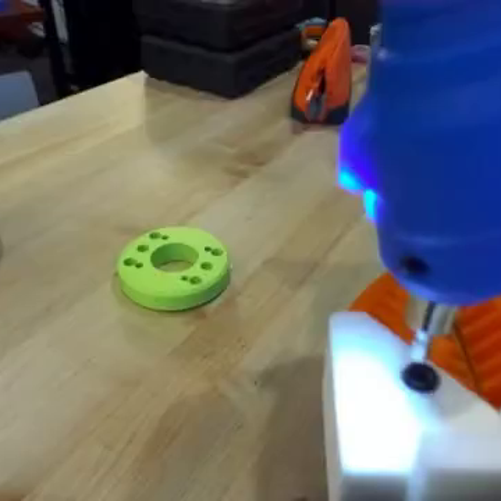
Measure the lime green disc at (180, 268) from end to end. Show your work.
True size ≈ 8.6 cm
Opposite edges: (117, 268), (228, 268)
Size in pixels = 228 - 117 = 111 px
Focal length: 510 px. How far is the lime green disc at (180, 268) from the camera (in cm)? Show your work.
Depth = focal length × true size / size in pixels = 510 × 8.6 / 111 = 39.5 cm
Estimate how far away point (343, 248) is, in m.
0.478
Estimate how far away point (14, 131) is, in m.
0.600
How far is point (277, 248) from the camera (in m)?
0.468
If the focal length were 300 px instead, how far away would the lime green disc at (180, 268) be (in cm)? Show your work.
Depth = focal length × true size / size in pixels = 300 × 8.6 / 111 = 23.2 cm
